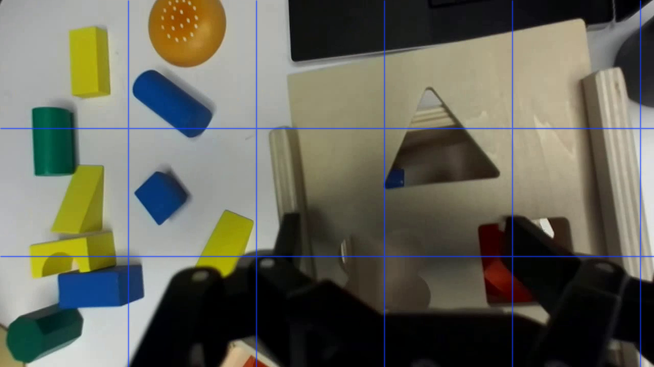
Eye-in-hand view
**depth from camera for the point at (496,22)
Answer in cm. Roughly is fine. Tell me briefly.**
I'd say 27 cm.

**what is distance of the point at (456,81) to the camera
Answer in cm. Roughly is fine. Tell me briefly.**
About 16 cm from the camera.

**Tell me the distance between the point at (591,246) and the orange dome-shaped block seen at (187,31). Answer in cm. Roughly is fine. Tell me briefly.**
Just about 32 cm.

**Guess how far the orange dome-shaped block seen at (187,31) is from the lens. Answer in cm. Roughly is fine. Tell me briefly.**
The camera is 31 cm from the orange dome-shaped block seen at (187,31).

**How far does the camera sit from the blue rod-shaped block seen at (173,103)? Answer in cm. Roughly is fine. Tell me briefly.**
Around 30 cm.

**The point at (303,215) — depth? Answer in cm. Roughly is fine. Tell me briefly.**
17 cm from the camera.

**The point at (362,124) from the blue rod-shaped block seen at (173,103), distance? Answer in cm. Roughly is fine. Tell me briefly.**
It's about 20 cm.

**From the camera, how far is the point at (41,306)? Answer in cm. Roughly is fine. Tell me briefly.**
36 cm.

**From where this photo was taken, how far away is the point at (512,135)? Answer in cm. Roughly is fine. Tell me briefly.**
The point at (512,135) sits about 16 cm away.

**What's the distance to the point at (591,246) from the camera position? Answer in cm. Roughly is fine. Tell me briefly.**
15 cm.

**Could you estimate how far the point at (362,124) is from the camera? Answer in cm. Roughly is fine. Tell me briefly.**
The depth is 17 cm.

